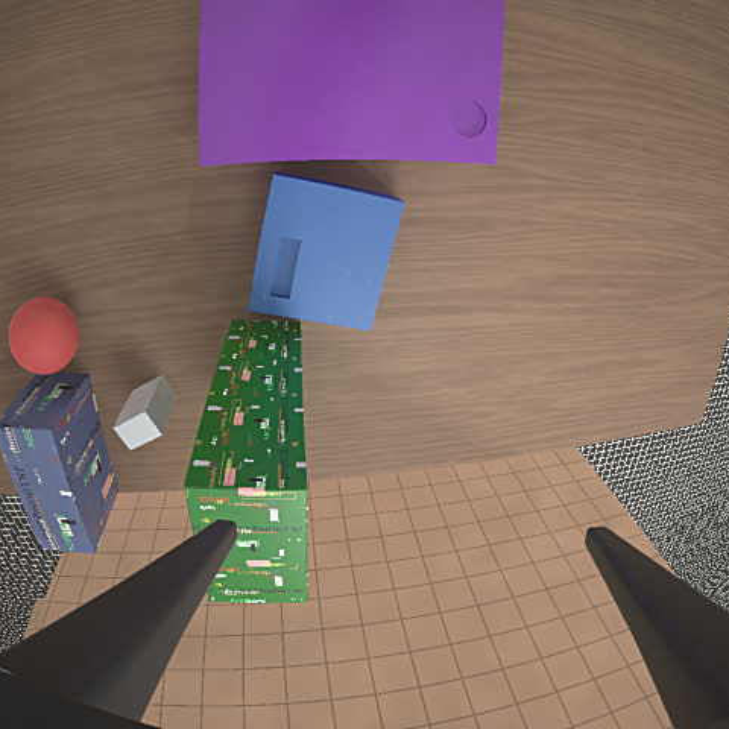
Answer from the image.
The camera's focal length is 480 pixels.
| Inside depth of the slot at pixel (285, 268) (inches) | 0.3 in |
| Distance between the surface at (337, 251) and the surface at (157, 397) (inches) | 8.0 in |
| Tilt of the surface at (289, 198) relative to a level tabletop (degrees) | 0° |
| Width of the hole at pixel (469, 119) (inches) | 1.0 in |
